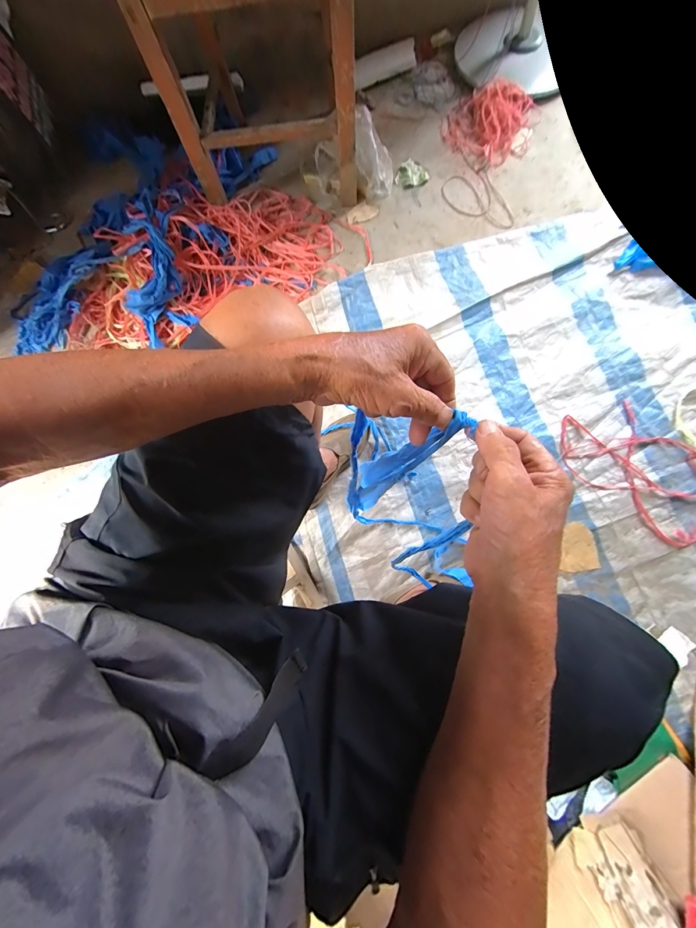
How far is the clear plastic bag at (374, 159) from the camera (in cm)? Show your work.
Edges: (363, 104), (371, 202)
Actual size ≈ 29.3 cm
Size in pixels = √((371 - 363)² + (202 - 104)²) = 98 px
Focal length ≈ 330 px
Distance = focal length × actual size / size in pixels = 330 × 29.3 / 98 = 98.7 cm
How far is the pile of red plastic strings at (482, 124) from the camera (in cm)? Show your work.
Edges: (465, 160), (529, 95)
Actual size ≈ 29.4 cm
Size in pixels = √((529 - 465)² + (160 - 95)²) = 91 px
Distance = focal length × actual size / size in pixels = 330 × 29.4 / 91 = 106.6 cm
